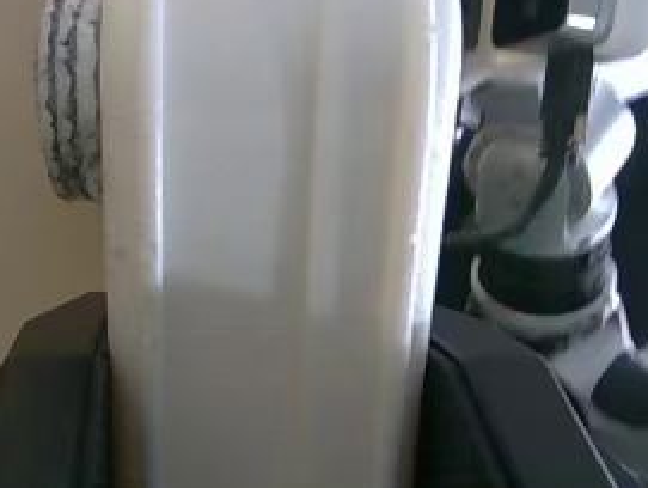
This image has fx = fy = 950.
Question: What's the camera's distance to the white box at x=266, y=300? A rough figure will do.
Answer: 0.07 m

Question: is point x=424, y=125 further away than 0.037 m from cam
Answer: yes

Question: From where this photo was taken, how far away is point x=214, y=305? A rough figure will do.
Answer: 0.07 m

